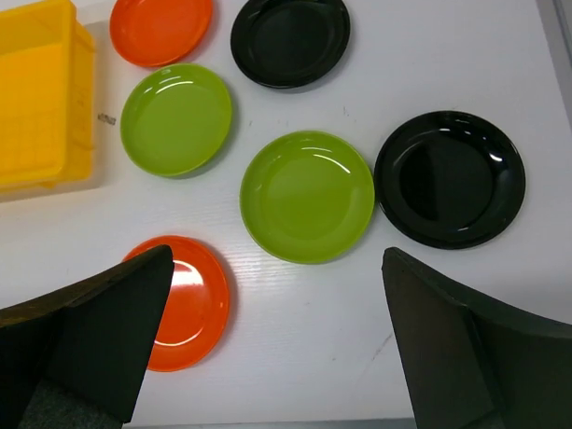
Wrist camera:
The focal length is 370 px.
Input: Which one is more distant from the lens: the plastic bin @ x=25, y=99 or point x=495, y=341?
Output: the plastic bin @ x=25, y=99
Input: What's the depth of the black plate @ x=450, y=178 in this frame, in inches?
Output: 15.4 in
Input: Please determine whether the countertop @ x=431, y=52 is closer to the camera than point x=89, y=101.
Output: yes
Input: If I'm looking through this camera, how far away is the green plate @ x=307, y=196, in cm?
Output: 42.1 cm
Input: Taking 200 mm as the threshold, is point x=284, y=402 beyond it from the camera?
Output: yes
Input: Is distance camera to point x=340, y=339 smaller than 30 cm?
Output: no
